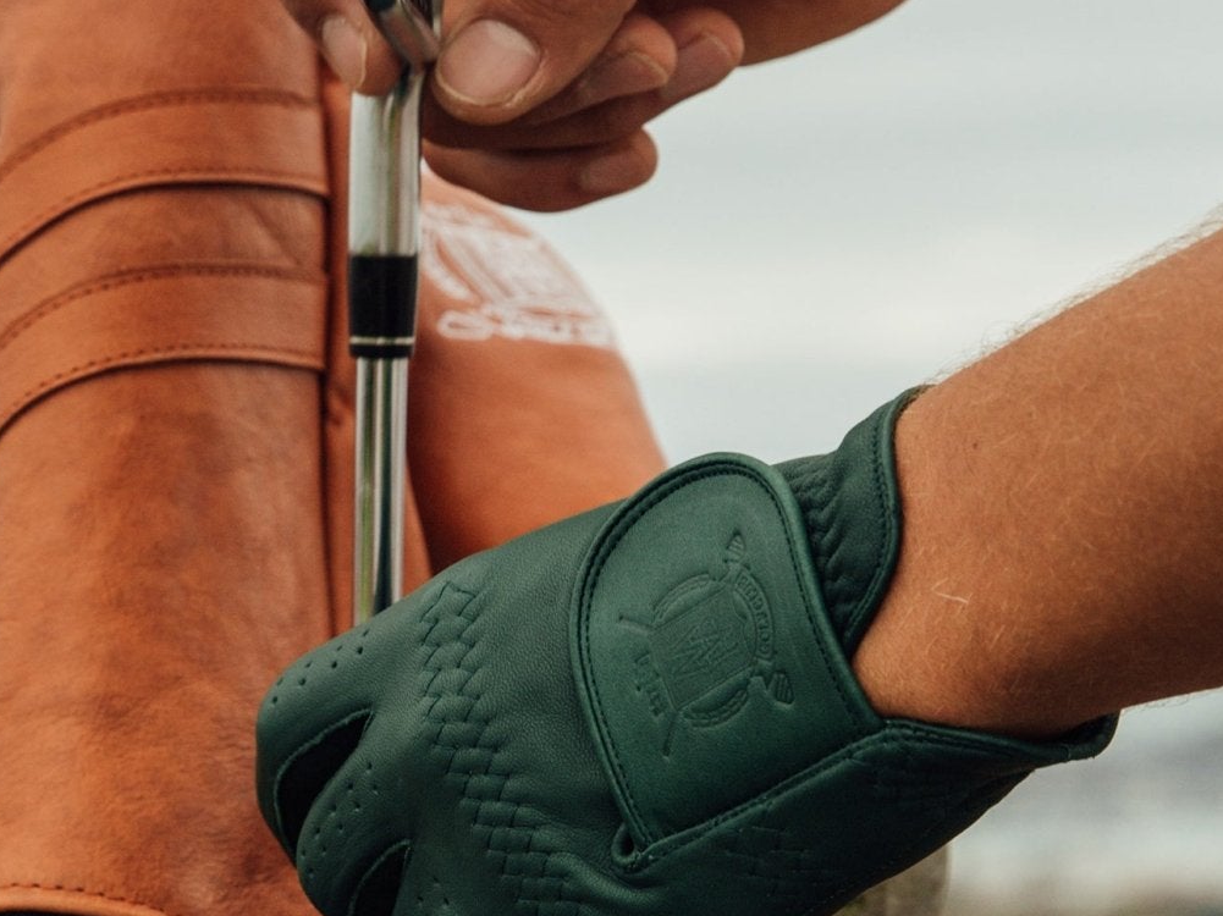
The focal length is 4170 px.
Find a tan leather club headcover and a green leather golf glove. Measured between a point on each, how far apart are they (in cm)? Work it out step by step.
Tan leather club headcover: pixel (167, 351), depth ≈ 87.0 cm
Green leather golf glove: pixel (618, 759), depth ≈ 72.9 cm
Offset across the image ≈ 12.2 cm
Depth offset = 87.0 - 72.9 = 14.1 cm
Total distance = sqrt(offset across the image^2 + depth offset^2) = sqrt(12.2^2 + 14.1^2) = 18.6 cm
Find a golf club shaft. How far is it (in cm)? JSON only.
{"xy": [378, 579], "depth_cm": 83.3}
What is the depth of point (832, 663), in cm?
70.6
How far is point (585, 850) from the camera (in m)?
0.738
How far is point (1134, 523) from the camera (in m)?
0.682
